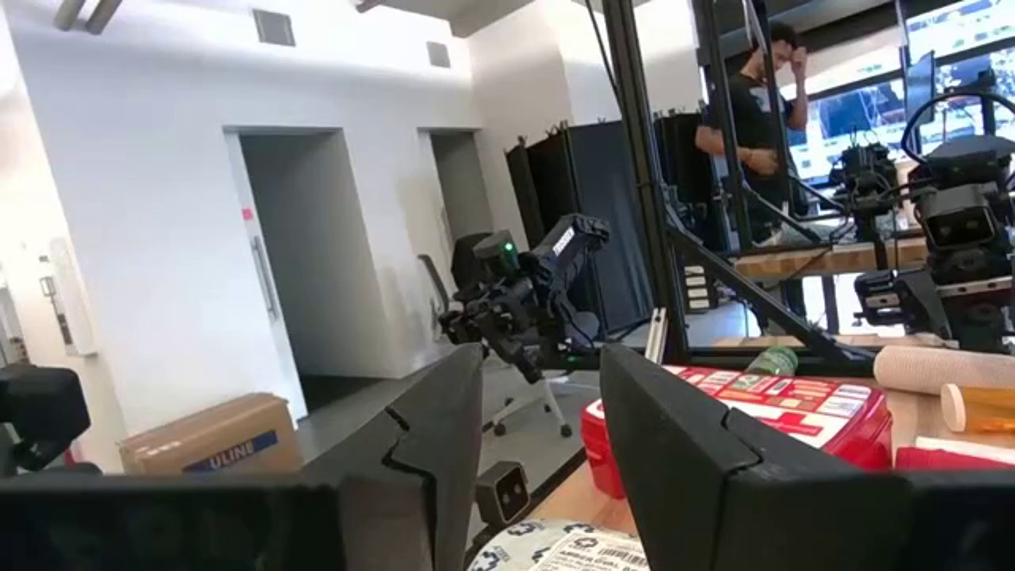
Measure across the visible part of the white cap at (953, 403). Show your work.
Physical size ≈ 4.7 cm
Edge pixels: (953, 384), (953, 430)
Size in pixels = 430 − 384 = 46 px
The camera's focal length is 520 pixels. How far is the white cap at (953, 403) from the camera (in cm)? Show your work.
Depth = focal length × physical size / size in pixels = 520 × 4.7 / 46 = 53.1 cm
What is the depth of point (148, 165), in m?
2.818
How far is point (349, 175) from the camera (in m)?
3.673
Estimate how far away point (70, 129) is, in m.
2.592
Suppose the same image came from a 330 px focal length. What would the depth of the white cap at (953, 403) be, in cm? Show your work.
Depth = focal length × physical size / size in pixels = 330 × 4.7 / 46 = 33.7 cm
